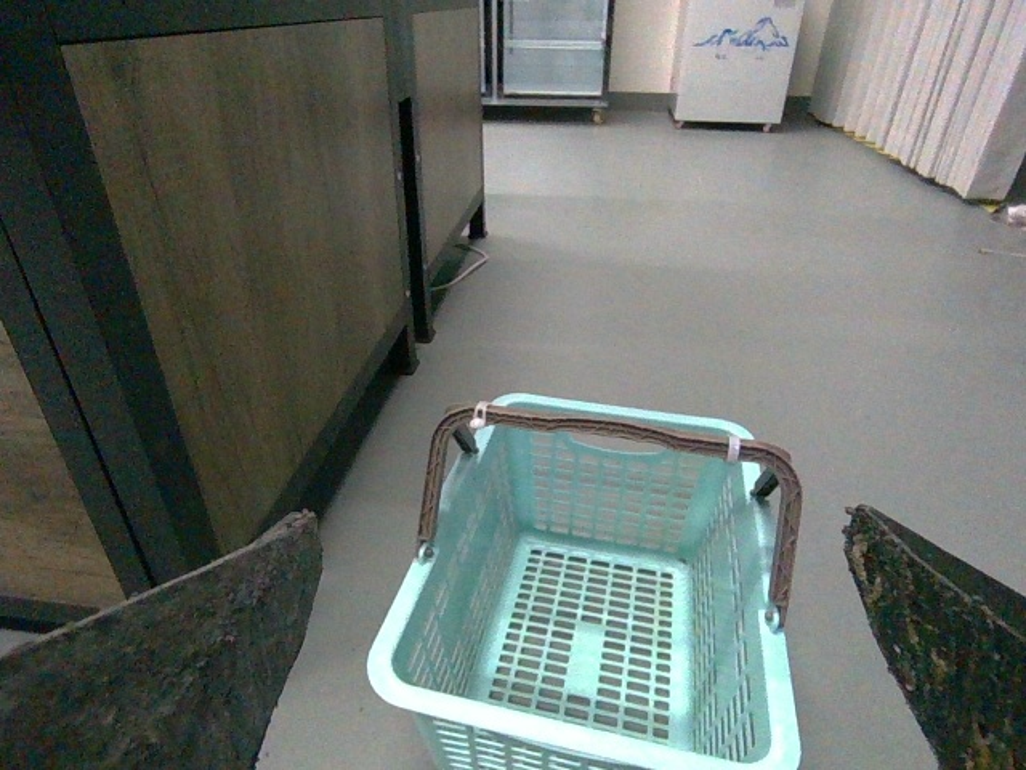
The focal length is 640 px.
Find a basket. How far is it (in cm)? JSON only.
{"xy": [585, 618], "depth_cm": 70.4}
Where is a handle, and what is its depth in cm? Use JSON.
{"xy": [760, 453], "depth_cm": 46.0}
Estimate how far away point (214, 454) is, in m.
0.55
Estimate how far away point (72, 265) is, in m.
0.39
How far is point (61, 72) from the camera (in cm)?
36.9
